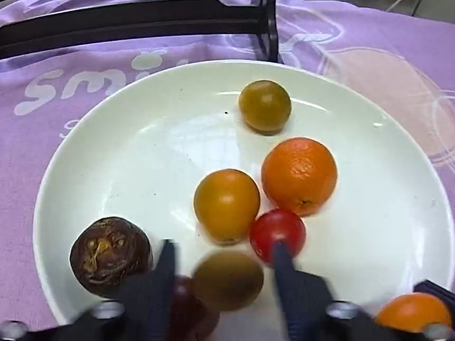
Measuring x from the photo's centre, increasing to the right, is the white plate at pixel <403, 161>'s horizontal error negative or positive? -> positive
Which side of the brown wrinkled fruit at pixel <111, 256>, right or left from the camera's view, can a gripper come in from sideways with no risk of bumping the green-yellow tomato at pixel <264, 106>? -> left
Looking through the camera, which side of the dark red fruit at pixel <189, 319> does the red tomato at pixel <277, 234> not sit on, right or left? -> left
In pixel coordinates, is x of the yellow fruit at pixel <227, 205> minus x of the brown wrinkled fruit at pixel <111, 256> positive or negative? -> positive
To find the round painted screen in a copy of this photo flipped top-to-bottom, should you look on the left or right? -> left
